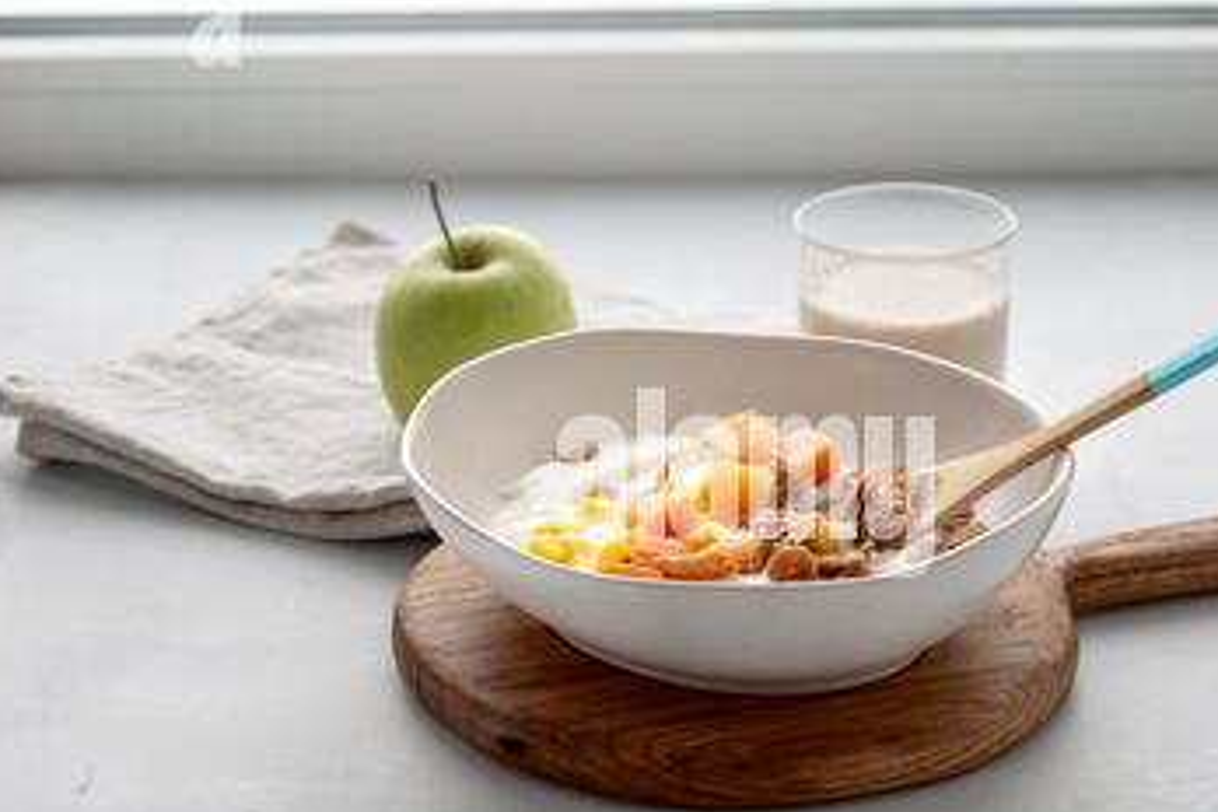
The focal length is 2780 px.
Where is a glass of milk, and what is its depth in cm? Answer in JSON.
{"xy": [908, 271], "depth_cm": 100.5}
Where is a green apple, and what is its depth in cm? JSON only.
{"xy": [463, 306], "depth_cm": 100.3}
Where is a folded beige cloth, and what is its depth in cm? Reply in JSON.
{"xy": [260, 400], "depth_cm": 106.0}
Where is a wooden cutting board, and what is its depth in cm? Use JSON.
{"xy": [827, 729], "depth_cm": 83.5}
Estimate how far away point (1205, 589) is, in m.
0.930
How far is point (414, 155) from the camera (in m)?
1.338
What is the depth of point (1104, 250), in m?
1.235
